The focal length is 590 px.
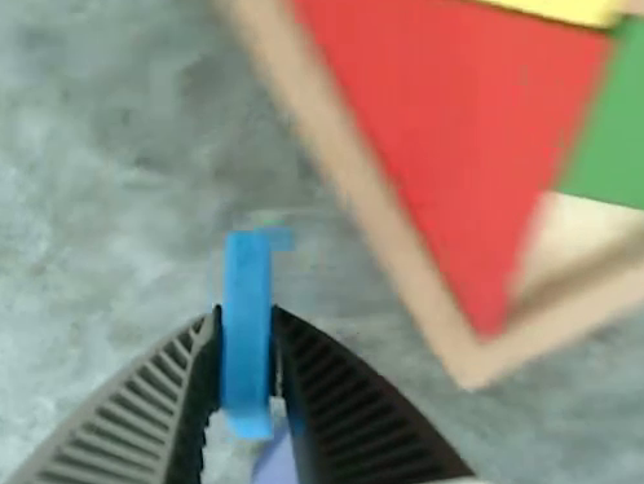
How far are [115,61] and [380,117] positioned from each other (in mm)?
50

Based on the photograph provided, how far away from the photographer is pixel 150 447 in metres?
0.09

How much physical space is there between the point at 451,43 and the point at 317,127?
0.03 meters

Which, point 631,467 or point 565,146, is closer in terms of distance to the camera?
point 565,146

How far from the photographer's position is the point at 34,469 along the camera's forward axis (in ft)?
0.26

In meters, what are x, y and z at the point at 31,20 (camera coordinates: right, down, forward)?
(-0.052, -0.039, 0.102)

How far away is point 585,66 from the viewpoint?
11.1 centimetres

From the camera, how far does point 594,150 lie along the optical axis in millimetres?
118

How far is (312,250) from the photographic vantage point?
128mm

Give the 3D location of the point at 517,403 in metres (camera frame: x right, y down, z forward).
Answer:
(0.048, 0.040, 0.149)

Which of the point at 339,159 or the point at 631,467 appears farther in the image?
the point at 631,467

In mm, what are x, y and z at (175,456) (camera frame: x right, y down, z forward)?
(-21, 31, 84)

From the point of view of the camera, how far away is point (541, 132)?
11.6cm

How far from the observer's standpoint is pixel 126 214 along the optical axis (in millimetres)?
121

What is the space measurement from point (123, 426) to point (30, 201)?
57mm

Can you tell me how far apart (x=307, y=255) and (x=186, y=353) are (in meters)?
0.04

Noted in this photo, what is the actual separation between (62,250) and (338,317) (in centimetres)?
6.3

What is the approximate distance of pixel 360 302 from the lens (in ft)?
0.44

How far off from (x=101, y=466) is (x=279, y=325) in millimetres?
45

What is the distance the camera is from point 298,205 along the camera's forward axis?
0.404ft
